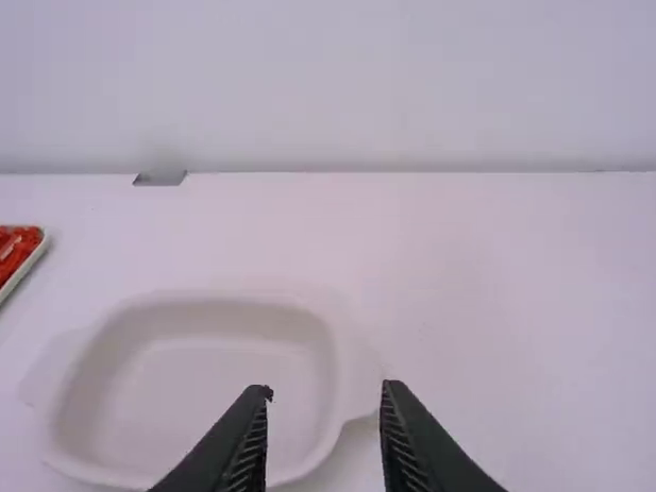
the spot at pixel (431, 131) camera range = 538 mm
depth to the spot at pixel (450, 425) = 287 mm
the spot at pixel (149, 106) / the spot at pixel (431, 131) distance = 360 mm
distance camera to the spot at pixel (268, 252) = 433 mm
